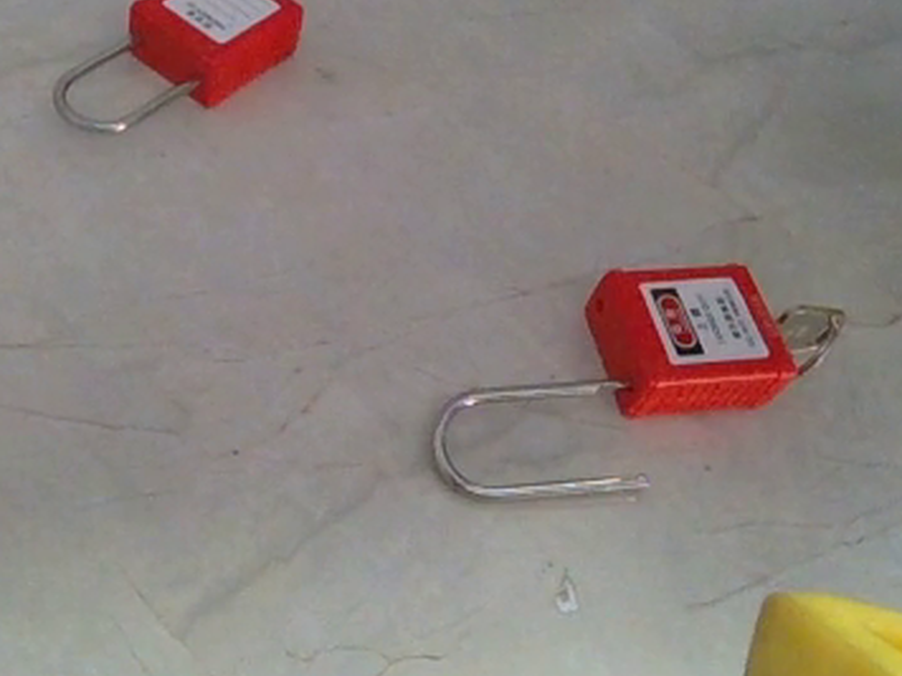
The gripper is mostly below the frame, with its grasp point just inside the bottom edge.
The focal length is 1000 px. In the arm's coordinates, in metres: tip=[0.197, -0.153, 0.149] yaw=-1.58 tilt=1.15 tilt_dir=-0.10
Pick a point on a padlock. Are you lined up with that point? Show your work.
Padlock: at (211, 31)
Going straight down, the gripper lands: below the image
Offset right in the image ≈ -0.010 m
Offset up in the image ≈ 0.231 m
Image right, in the arm's axes = (cos(yaw), sin(yaw)) = (cos(-1.58), sin(-1.58)) = (-0.009, -1.000)
Image up, in the arm's axes = (-sin(yaw), cos(yaw)) = (1.000, -0.009)
Move = offset right × image right + offset up × image up = -0.010 × (-0.009, -1.000) + 0.231 × (1.000, -0.009) = (0.231, 0.008) m
New position = tip + move = (0.197, -0.153) + (0.231, 0.008) = (0.428, -0.145) m
Distance to move = √(0.231² + 0.008²) = 0.231 m
Lined up (within 0.02 m)? 0.231 ≥ 0.02, so no
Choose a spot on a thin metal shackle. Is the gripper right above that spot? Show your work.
Thin metal shackle: at (173, 94)
Going straight down, the gripper lands: below the image
Offset right in the image ≈ -0.020 m
Offset up in the image ≈ 0.218 m
Image right, in the arm's axes = (cos(yaw), sin(yaw)) = (cos(-1.58), sin(-1.58)) = (-0.009, -1.000)
Image up, in the arm's axes = (-sin(yaw), cos(yaw)) = (1.000, -0.009)
Move = offset right × image right + offset up × image up = -0.020 × (-0.009, -1.000) + 0.218 × (1.000, -0.009) = (0.218, 0.018) m
New position = tip + move = (0.197, -0.153) + (0.218, 0.018) = (0.415, -0.135) m
Distance to move = √(0.218² + 0.018²) = 0.219 m
Lined up (within 0.02 m)? 0.219 ≥ 0.02, so no
